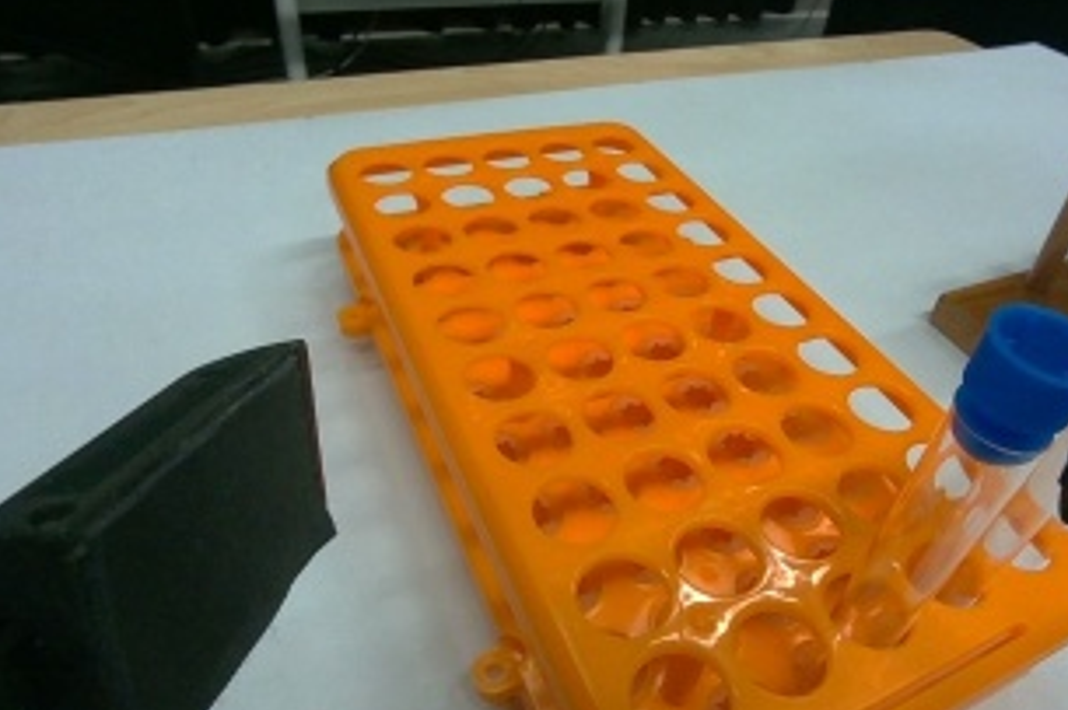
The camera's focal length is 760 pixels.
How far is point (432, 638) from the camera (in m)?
0.190
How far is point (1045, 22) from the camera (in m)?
1.161
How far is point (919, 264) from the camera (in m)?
0.354
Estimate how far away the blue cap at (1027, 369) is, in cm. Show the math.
Real span: about 2.2 cm
Opposite edges: (994, 460), (1049, 313)
Span in the image = sqrt((1049 - 994)^2 + (460 - 313)^2) = 157 px
Depth = focal length * real span / span in the image = 760 * 2.2 / 157 = 10.6 cm
